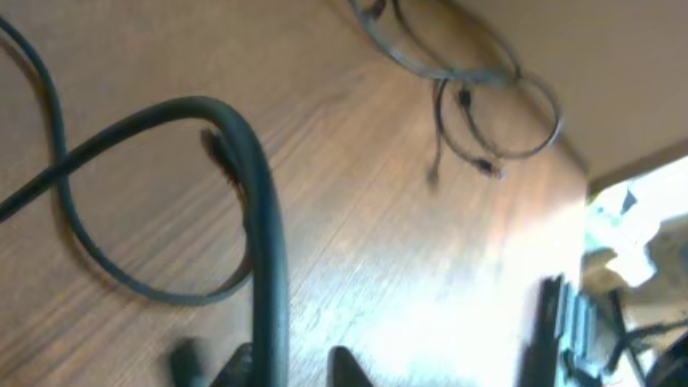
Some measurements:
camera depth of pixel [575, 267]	700 millimetres
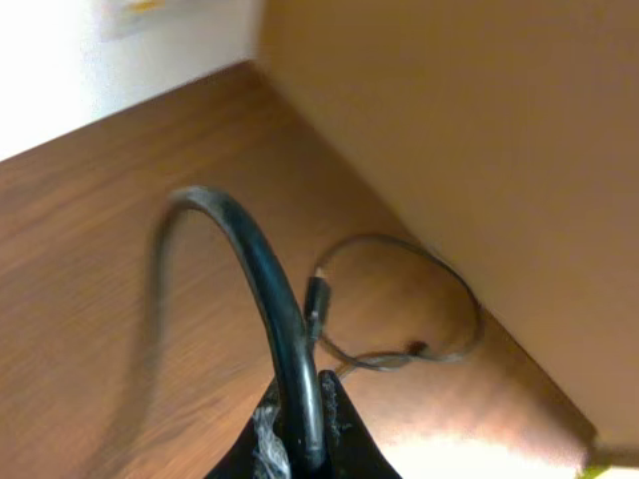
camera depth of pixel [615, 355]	531 millimetres
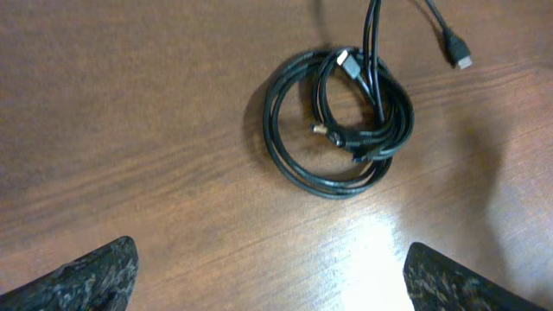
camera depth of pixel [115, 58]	222 millimetres
